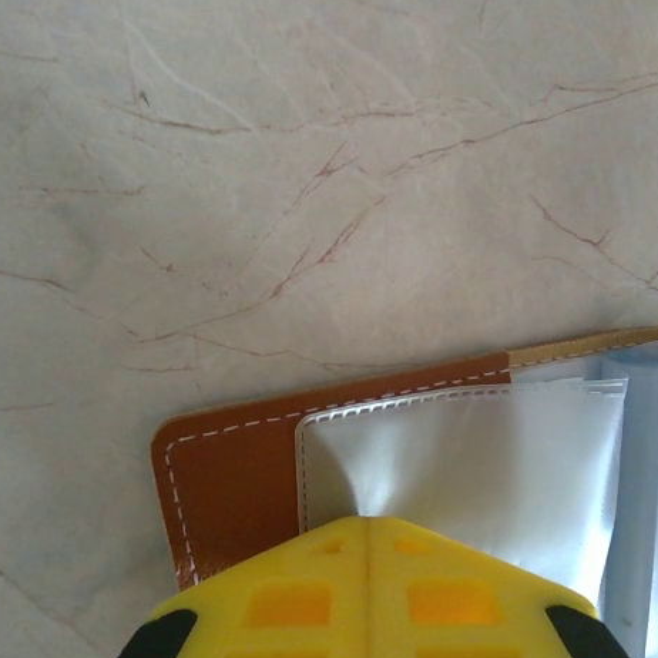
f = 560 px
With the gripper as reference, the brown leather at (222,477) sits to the left.
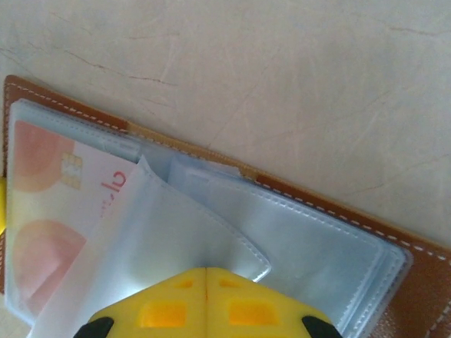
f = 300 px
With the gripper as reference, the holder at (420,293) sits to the right.
